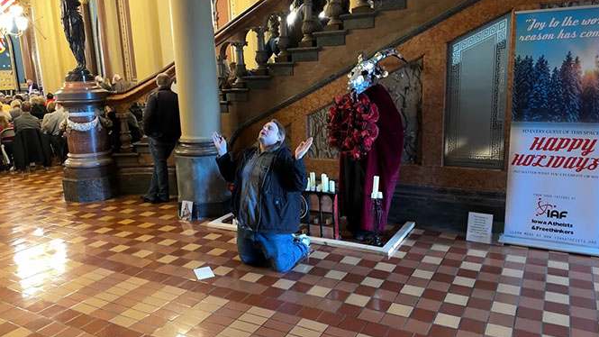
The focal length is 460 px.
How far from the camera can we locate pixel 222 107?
226 inches

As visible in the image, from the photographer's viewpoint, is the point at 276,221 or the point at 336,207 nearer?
the point at 276,221

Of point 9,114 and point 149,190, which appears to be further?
point 9,114

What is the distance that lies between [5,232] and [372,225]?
382cm

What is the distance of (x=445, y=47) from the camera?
423 centimetres

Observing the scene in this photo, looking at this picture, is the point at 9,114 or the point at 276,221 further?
the point at 9,114

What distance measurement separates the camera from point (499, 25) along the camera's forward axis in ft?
13.2

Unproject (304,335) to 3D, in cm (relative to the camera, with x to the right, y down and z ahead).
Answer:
(3, 98, 272)

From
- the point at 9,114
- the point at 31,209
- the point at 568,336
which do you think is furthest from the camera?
the point at 9,114

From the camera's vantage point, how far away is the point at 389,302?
3087 millimetres

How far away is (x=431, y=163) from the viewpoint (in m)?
4.50

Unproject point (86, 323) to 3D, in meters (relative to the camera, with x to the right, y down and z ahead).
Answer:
(-1.36, 0.99, 2.95)

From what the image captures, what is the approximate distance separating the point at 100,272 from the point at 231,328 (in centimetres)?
151

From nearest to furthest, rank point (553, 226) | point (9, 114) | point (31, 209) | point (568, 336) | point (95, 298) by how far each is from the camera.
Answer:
1. point (568, 336)
2. point (95, 298)
3. point (553, 226)
4. point (31, 209)
5. point (9, 114)

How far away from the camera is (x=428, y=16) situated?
4260 millimetres

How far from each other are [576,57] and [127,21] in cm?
1097

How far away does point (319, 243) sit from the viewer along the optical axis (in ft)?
13.8

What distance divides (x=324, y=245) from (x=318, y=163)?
120cm

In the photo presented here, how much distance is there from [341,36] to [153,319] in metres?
3.20

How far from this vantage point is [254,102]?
5.44 metres

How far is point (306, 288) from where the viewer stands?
3315 millimetres

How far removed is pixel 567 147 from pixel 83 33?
578 cm

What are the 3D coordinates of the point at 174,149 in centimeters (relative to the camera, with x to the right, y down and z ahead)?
(-161, -25, 593)
